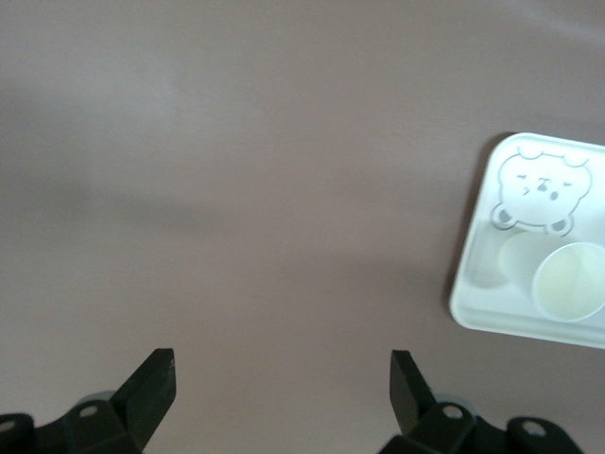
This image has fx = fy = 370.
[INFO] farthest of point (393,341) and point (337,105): point (393,341)
